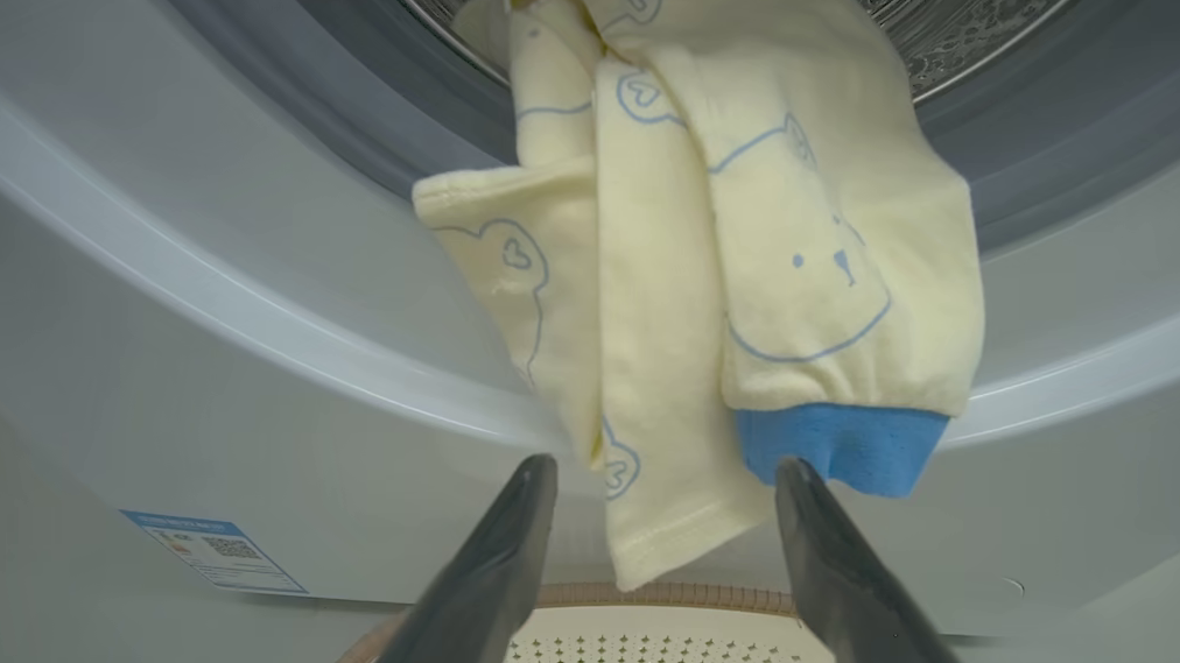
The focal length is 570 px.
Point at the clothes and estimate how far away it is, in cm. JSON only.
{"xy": [736, 254], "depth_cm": 14.2}
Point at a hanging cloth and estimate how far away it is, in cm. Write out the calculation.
Location: (643, 533)
Endpoints: (508, 345), (919, 125)
Size in the image = sqrt((919 - 508)^2 + (345 - 125)^2) = 466 px
True size: about 15.1 cm
Depth = focal length * true size / size in the image = 570 * 15.1 / 466 = 18.5 cm
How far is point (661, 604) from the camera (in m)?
0.30
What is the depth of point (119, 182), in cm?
16.4
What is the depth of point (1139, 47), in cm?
15.2
